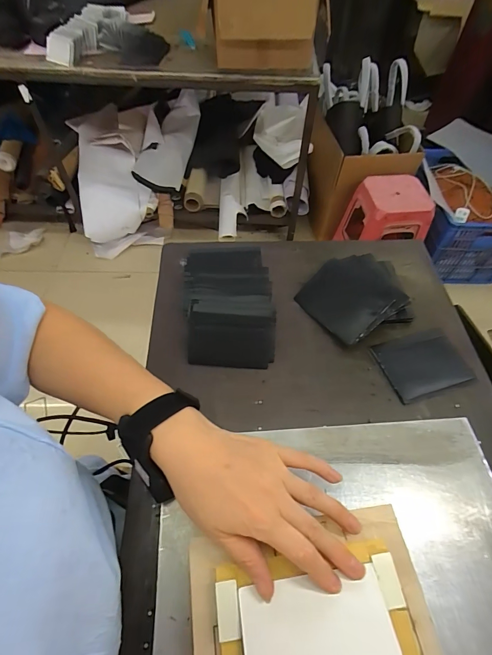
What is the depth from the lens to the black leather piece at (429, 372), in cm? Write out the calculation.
Edges: (386, 377), (457, 351)
Real size parallel to the image plane ~ 9.7 cm
Size in pixels = sqrt((457 - 386)**2 + (377 - 351)**2) = 76 px
Focal length ~ 340 px
Distance from the camera = focal length * real size / size in pixels = 340 * 9.7 / 76 = 43.4 cm
